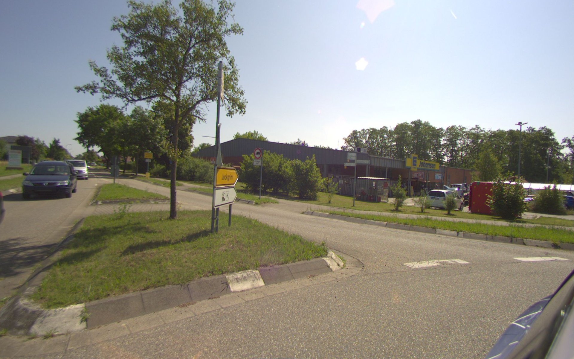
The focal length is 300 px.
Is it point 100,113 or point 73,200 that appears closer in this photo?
point 73,200

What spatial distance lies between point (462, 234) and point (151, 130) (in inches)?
1431

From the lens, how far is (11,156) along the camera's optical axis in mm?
36385

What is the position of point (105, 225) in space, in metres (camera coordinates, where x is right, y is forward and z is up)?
(-3.97, 6.62, -1.07)

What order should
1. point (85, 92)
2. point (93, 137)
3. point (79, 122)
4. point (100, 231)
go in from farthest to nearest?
point (79, 122), point (93, 137), point (85, 92), point (100, 231)

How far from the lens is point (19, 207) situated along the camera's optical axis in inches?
405

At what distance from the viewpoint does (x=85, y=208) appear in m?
10.2

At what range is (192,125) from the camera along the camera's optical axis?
4838 cm

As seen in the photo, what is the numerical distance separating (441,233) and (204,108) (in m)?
8.07

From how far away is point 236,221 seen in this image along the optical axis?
7590 millimetres

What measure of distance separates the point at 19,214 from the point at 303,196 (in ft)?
52.5

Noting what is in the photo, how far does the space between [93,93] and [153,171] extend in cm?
4568

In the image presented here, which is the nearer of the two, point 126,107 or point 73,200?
point 126,107

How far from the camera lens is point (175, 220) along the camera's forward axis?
727 cm

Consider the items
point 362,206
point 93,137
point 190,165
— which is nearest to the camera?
point 362,206

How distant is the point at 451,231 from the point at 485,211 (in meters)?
13.9

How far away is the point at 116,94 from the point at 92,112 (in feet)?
247

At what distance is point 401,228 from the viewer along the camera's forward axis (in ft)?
32.6

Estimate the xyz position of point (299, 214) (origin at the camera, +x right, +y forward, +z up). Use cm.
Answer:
(62, 1165, -147)

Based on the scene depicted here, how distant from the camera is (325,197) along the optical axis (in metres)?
23.6

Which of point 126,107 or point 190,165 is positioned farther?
point 190,165

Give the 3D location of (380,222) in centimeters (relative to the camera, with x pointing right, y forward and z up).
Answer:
(345, 1052, -158)

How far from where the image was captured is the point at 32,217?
27.5 ft
